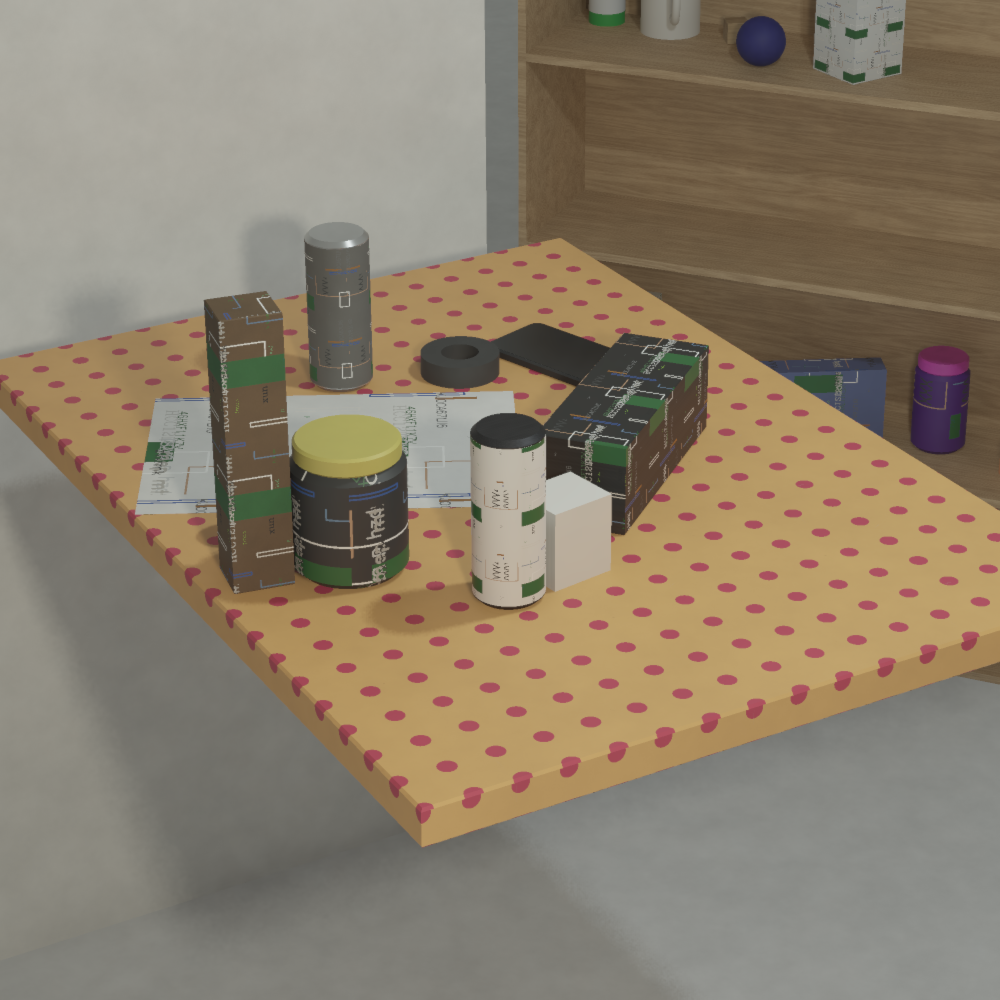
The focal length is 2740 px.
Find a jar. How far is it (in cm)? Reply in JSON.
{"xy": [349, 501], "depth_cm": 194.1}
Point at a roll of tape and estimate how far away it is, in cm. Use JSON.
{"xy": [459, 362], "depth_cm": 229.0}
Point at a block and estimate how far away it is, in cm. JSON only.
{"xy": [576, 531], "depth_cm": 196.6}
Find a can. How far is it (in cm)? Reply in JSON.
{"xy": [338, 306], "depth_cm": 224.4}
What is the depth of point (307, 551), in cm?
197.2
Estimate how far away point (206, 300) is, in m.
1.91
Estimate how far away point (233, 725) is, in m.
2.84
